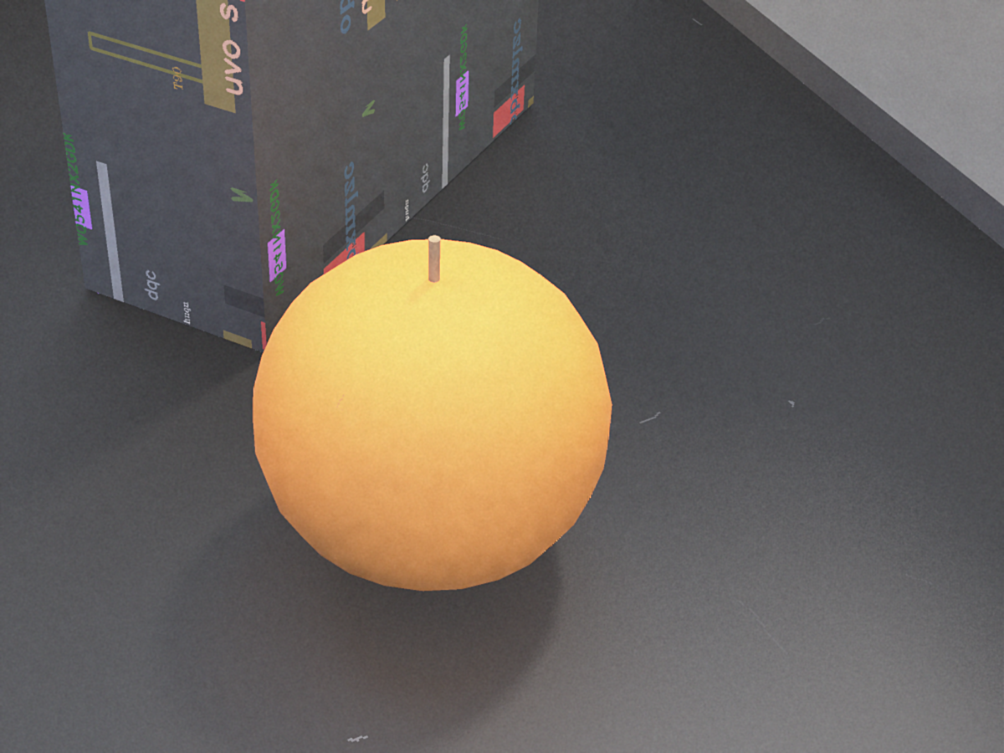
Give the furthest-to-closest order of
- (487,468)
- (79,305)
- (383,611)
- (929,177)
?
(929,177) > (79,305) > (383,611) > (487,468)

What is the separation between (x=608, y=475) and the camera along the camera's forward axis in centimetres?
42.7

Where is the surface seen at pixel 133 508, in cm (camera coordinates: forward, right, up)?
(41.2, -8.8, -3.2)

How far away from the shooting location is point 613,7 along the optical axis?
63.3 centimetres

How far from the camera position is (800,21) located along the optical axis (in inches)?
23.68

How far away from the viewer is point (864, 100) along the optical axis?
0.561 metres

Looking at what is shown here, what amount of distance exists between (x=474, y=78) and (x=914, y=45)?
165 mm

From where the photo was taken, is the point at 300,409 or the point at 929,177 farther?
the point at 929,177

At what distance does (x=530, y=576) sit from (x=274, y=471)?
0.069 m

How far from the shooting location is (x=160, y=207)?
1.471ft

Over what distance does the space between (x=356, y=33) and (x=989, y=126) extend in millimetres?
217

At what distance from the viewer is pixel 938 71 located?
57.5cm

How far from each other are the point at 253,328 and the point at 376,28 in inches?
3.41

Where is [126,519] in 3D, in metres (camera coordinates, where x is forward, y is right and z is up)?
(0.409, -0.089, -0.034)

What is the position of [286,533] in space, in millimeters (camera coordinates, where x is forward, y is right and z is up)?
(407, -51, -37)

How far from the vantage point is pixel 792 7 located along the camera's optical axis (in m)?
0.610

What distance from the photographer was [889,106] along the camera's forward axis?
0.555 metres

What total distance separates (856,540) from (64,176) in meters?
0.268

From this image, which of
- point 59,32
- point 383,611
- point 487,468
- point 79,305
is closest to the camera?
point 487,468

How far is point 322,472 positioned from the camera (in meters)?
0.354

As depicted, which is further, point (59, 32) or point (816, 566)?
point (59, 32)

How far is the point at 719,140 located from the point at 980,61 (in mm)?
99

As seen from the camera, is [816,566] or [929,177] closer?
[816,566]
